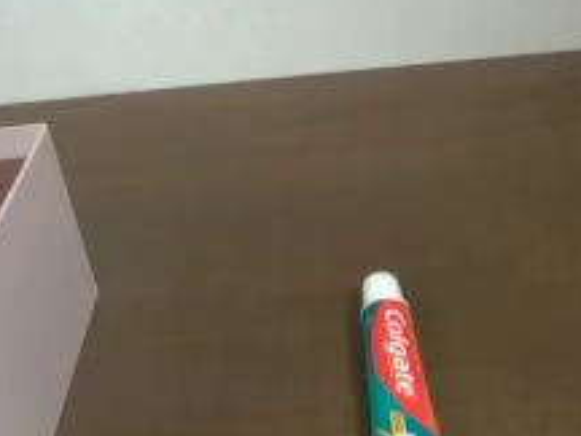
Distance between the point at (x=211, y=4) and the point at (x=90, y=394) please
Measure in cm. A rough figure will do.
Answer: 33 centimeters
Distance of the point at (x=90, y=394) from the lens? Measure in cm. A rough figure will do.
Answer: 37 centimeters
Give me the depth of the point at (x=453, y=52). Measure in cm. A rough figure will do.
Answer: 62 centimeters
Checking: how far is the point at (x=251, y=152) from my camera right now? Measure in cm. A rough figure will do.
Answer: 54 centimeters
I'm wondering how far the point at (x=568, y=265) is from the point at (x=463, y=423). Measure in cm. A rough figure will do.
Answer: 11 centimeters
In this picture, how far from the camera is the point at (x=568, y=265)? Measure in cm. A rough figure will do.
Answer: 40 centimeters
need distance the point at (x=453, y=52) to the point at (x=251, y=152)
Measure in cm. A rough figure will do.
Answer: 18 centimeters
